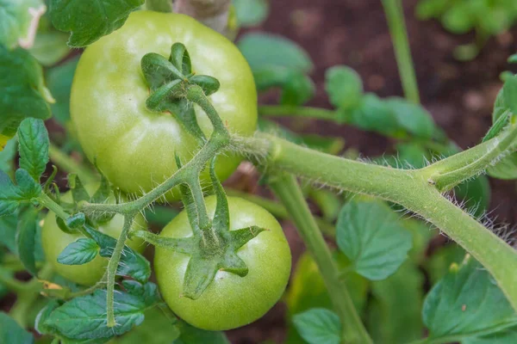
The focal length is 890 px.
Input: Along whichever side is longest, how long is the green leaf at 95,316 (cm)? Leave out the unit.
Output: 3.8
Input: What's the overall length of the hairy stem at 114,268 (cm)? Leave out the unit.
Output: 3.6
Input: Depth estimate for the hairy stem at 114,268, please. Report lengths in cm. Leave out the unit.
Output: 28.4
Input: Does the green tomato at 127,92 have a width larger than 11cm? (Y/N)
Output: N
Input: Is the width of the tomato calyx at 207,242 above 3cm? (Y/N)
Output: Y
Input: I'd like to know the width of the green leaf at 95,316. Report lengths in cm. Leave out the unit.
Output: 1.6
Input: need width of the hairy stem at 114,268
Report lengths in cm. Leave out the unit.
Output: 0.3
